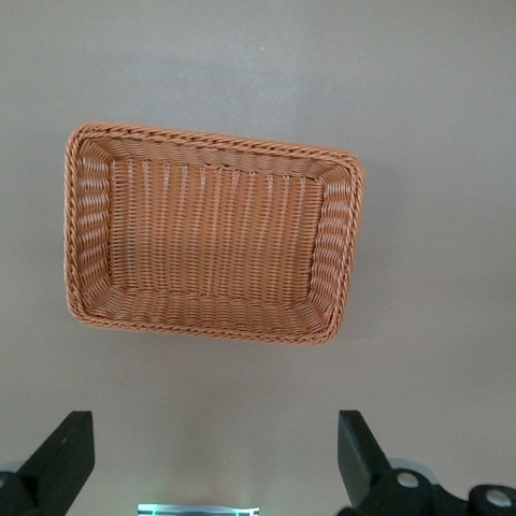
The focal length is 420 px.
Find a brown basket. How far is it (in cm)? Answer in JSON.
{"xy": [202, 233], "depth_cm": 54.6}
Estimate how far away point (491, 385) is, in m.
0.628
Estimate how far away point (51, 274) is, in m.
0.558
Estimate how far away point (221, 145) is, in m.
0.469
